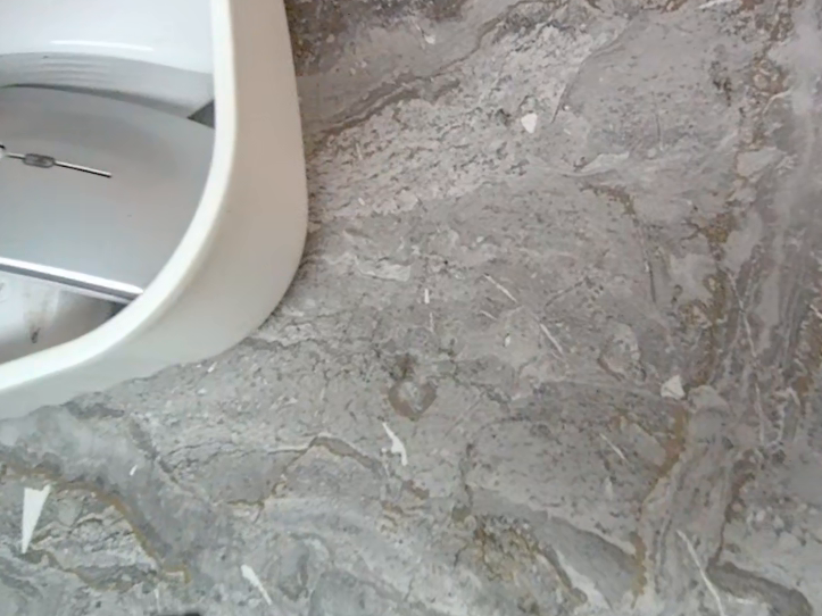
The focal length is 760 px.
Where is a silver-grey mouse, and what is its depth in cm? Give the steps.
Position in the image: (48, 185)
Edges: (27, 274), (69, 91)
Size in the image = √((69 − 27)² + (274 − 91)²) = 188 px
Actual size ≈ 5.5 cm
Distance from the camera = focal length × actual size ÷ size in the image = 760 × 5.5 ÷ 188 = 22.2 cm
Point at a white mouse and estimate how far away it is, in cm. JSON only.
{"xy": [71, 6], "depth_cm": 23.9}
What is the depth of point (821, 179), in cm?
21.6
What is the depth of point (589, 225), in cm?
22.8
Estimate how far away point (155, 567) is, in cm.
23.2
